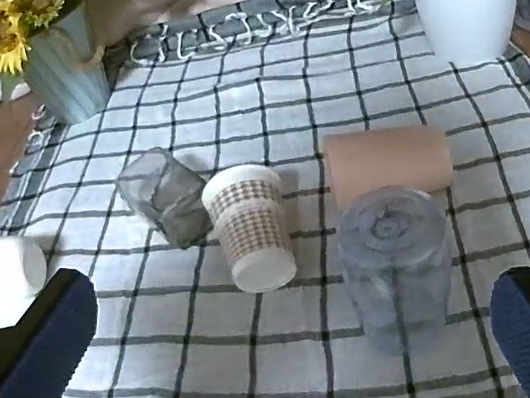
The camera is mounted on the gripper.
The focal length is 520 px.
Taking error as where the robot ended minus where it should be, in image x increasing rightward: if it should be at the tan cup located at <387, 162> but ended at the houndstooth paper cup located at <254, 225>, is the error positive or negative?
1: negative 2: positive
1: negative
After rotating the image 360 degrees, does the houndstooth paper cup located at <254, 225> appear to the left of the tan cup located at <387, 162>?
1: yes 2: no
1: yes
